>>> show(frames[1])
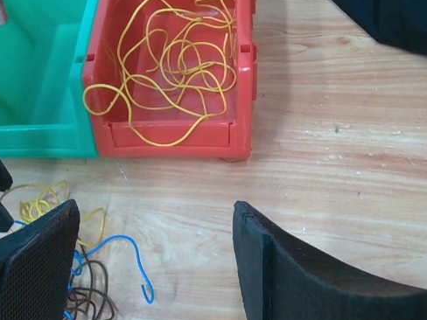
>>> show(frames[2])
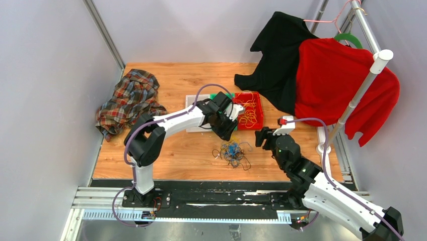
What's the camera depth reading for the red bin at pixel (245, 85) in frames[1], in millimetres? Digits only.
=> 256
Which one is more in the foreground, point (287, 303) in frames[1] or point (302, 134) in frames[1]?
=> point (287, 303) in frames[1]
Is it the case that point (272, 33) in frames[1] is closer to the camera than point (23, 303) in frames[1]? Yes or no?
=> No
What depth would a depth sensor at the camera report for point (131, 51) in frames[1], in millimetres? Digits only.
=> 311
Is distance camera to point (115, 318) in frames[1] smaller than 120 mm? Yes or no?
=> No
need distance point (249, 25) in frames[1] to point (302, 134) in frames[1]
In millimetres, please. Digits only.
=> 99
